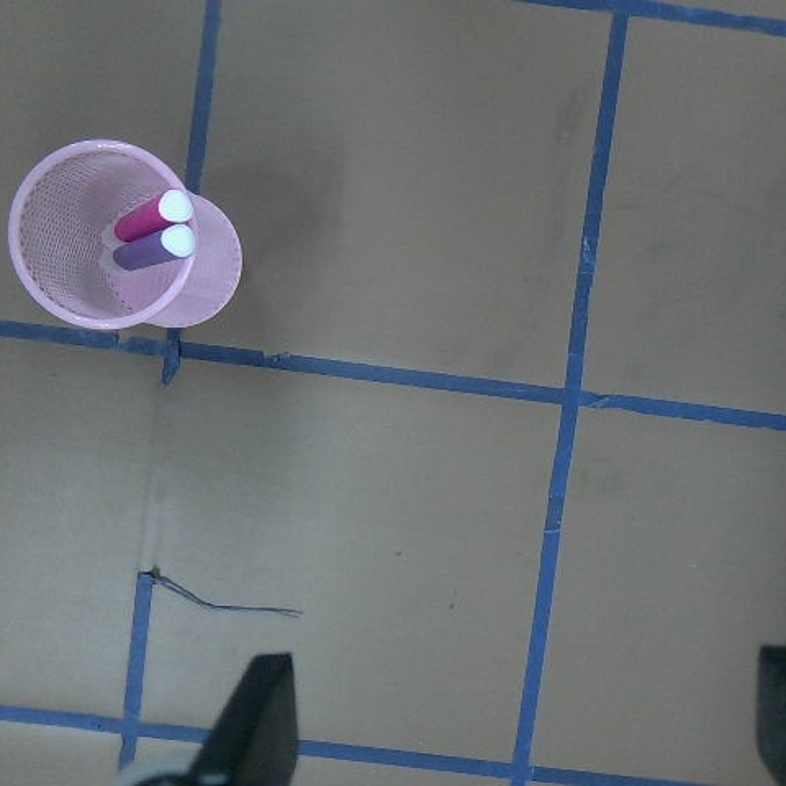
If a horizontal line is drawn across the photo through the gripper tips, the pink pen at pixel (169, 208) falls above it.
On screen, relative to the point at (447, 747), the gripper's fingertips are higher.
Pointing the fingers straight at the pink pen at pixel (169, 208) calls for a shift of 15.1 cm left and 12.2 cm up.
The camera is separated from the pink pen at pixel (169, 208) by 35.8 cm.
